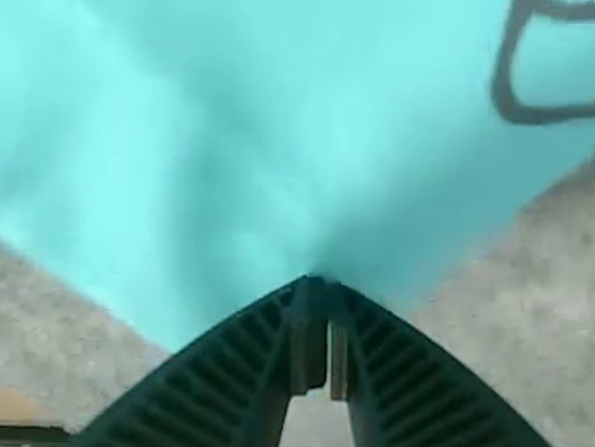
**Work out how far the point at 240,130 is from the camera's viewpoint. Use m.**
0.140 m

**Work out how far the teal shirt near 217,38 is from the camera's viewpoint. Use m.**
0.129 m

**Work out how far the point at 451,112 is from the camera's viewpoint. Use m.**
0.131 m

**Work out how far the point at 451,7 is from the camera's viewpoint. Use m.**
0.123 m

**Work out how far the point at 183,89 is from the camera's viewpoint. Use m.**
0.137 m

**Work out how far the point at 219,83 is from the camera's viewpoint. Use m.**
0.135 m

